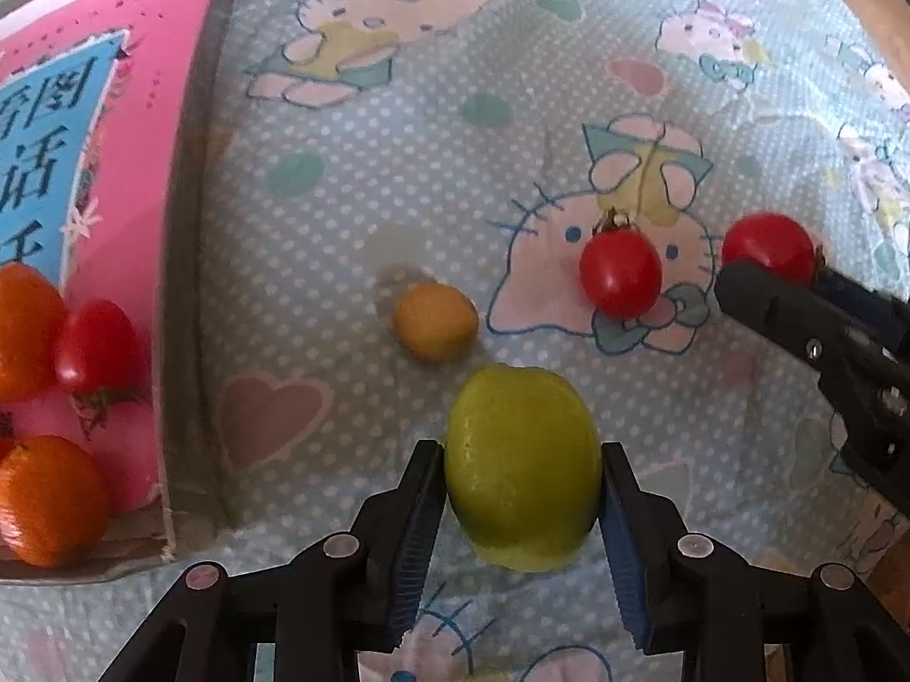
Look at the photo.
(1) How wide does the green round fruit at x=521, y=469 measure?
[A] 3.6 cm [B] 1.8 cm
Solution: A
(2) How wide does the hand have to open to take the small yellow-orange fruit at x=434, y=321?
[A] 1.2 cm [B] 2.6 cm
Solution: B
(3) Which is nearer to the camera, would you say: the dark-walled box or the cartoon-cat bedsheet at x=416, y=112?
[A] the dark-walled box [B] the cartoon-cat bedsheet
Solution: A
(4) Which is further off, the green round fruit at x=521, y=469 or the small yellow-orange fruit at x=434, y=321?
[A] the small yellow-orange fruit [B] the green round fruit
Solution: A
